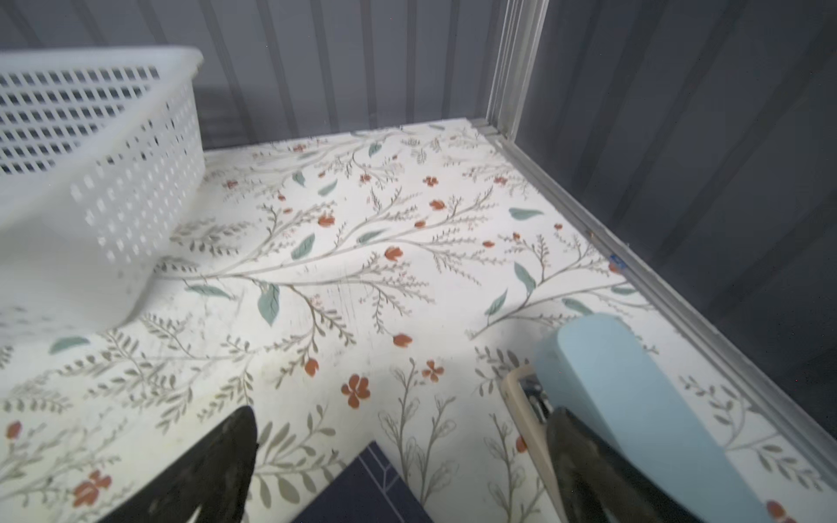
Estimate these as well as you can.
how far left right up down to get on the white basket @ (103, 153)
A rough figure will do. Use a full sentence. Getting the TCP in line with the white basket @ (103, 153) takes 16 centimeters to the left and 6 centimeters up.
If we only count the gripper's forward direction, how far is the white basket @ (103, 153) from the fingertips? A rough figure will do. Use a full sentence. The approach-axis offset between the TCP and the white basket @ (103, 153) is 9 centimeters.
